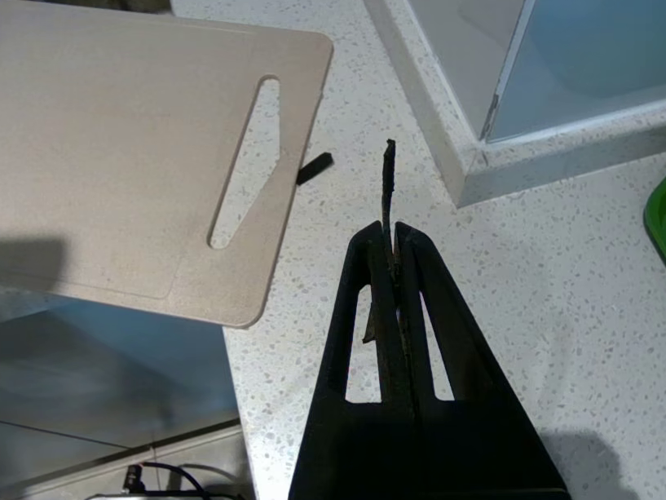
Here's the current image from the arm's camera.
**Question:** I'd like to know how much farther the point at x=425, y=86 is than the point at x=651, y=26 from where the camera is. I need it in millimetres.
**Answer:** by 74 millimetres

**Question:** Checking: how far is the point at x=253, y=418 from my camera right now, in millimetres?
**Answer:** I'd estimate 300 millimetres.

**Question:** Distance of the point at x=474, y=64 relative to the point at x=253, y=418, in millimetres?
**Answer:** They're about 237 millimetres apart.

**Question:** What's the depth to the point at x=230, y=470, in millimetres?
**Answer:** Maybe 1142 millimetres.

